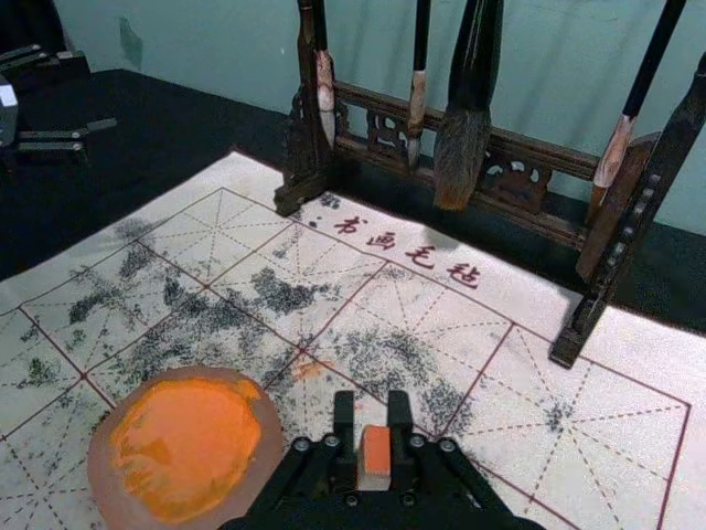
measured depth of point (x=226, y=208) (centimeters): 40
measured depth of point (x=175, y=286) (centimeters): 33
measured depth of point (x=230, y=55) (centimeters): 55
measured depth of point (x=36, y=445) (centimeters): 24
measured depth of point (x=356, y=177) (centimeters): 42
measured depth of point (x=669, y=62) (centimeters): 29
